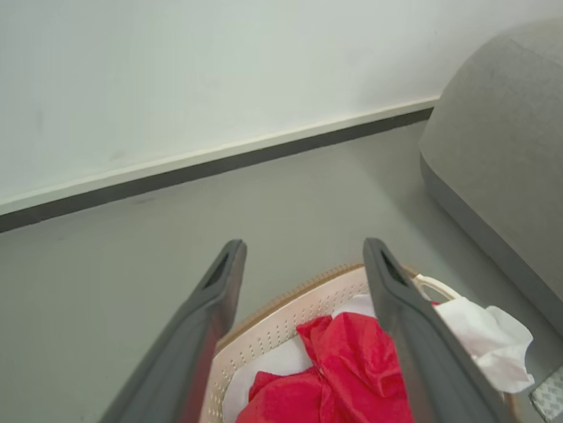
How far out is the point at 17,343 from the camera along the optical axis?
0.441 m

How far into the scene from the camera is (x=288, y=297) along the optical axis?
335 millimetres

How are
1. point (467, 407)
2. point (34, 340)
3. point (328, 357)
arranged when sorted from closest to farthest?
point (467, 407) < point (328, 357) < point (34, 340)

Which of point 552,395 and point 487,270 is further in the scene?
point 487,270

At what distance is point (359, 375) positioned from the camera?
29.3 cm

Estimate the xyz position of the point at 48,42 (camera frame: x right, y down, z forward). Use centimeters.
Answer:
(-31.7, -23.1, 40.6)

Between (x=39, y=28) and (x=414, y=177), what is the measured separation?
0.715 metres

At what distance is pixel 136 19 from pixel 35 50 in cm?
14.2

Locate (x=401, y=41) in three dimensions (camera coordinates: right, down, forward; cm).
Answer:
(25.8, -36.4, 61.4)

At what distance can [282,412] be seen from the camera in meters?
0.280

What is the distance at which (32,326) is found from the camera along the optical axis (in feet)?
1.505

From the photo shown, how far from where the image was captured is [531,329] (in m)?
0.435

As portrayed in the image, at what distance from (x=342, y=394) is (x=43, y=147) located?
0.589 m

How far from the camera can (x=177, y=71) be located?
49.8 cm

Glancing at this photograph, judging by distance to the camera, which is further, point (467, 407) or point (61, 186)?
point (61, 186)

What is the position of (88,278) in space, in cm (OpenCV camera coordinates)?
(-33.7, 11.8, 51.4)

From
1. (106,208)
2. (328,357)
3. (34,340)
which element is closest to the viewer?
(328,357)

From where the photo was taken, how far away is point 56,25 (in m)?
0.396

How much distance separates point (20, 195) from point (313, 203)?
0.554m

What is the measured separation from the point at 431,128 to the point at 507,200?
18.3 cm

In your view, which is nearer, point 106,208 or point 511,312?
point 511,312

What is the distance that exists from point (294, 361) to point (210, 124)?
0.456m

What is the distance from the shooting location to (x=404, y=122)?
2.601ft
